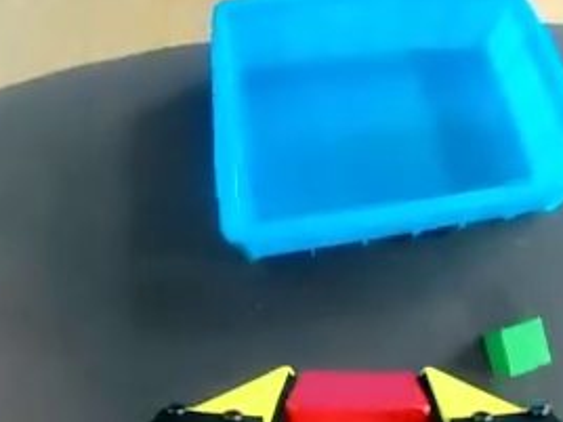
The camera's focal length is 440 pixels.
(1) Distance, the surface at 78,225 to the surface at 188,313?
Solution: 111 millimetres
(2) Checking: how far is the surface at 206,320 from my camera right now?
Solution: 279 millimetres
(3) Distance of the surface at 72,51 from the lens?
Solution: 1311 millimetres
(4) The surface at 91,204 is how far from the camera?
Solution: 315 millimetres
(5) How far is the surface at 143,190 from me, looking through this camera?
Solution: 315 millimetres
